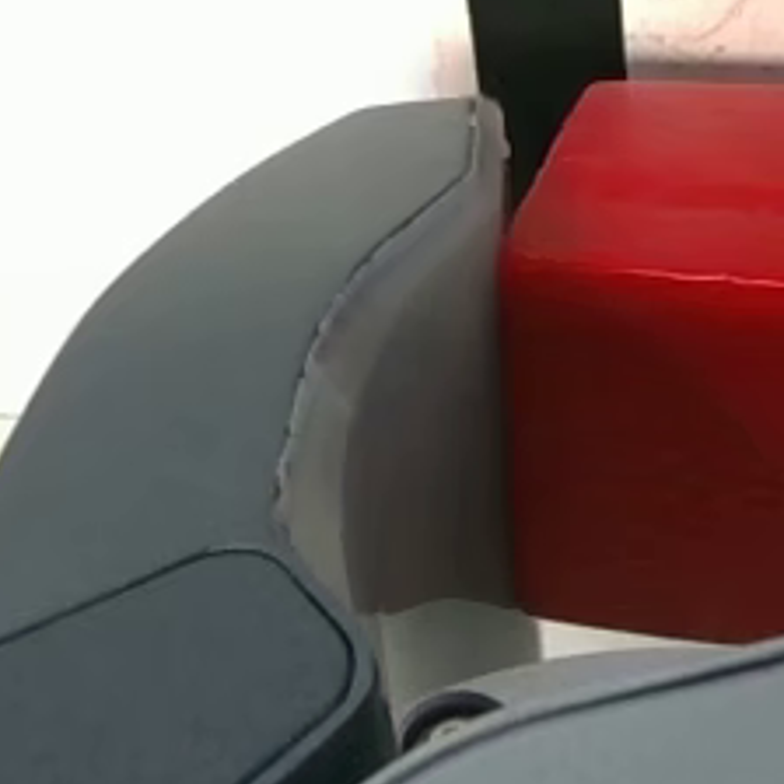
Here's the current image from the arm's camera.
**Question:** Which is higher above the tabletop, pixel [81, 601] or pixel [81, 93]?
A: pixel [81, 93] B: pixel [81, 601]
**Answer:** B

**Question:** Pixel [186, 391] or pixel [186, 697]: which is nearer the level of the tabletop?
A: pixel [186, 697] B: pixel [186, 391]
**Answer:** B

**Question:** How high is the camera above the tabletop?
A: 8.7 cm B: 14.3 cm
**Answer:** B

